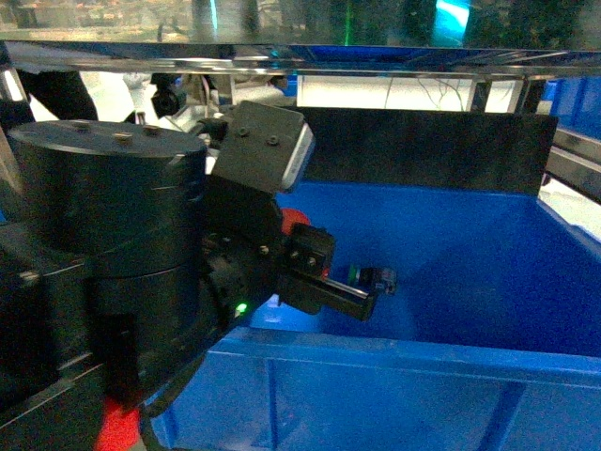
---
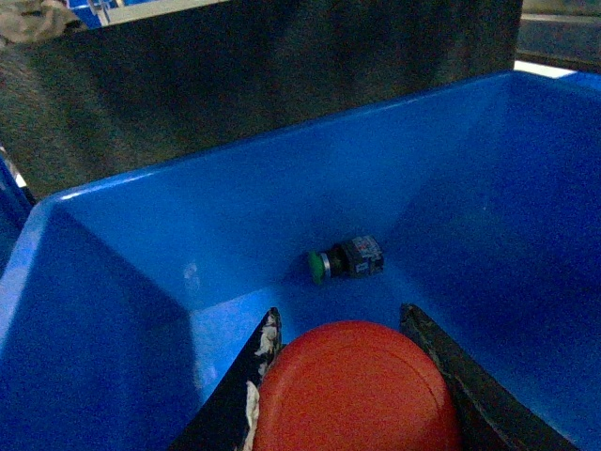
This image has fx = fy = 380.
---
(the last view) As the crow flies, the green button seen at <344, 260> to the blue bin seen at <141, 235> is 192 millimeters.
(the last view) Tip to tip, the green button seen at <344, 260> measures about 74 millimeters.
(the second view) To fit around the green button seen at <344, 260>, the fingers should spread 37 millimeters.
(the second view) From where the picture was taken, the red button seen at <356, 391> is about 69 millimeters away.
